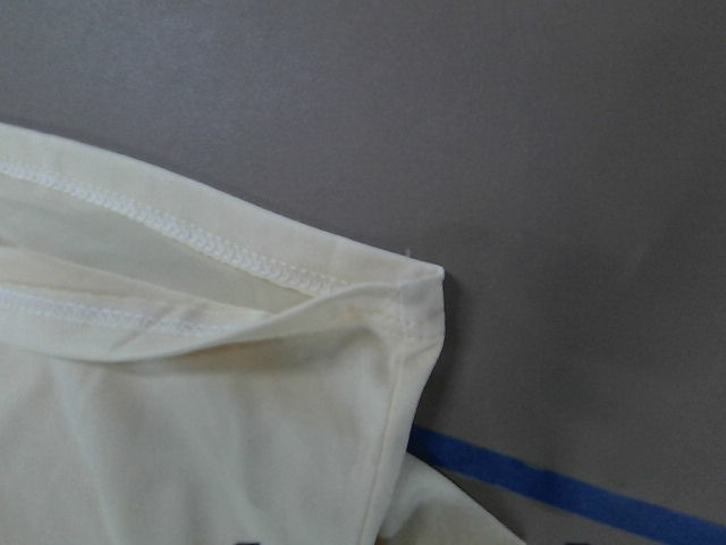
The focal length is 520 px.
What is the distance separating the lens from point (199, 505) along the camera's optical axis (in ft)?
0.571

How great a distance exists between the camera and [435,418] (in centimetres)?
16.6

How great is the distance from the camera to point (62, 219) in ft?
0.623

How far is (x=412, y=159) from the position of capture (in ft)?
0.549

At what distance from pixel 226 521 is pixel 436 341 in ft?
0.300

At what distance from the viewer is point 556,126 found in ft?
0.520

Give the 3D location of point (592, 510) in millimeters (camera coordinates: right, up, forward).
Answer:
(68, -71, 156)

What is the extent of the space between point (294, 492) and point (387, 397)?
0.043 meters

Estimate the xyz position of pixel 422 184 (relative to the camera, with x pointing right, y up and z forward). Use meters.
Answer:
(0.018, 0.027, 0.167)

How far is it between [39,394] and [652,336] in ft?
0.676

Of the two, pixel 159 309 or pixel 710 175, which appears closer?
pixel 710 175

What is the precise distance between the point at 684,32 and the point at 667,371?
0.099 meters

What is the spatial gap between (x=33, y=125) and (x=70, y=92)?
20 millimetres

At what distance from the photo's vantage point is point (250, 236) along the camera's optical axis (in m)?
0.175

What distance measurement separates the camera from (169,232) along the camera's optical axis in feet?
0.596

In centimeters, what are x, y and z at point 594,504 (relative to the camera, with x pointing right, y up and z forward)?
(6.9, -7.0, 15.6)

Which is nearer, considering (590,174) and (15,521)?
(590,174)

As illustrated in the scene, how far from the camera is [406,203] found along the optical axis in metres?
0.168

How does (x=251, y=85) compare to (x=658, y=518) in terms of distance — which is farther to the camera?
(x=251, y=85)

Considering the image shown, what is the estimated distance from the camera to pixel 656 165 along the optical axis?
0.501 feet

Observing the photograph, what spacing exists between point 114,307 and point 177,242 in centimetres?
3.2
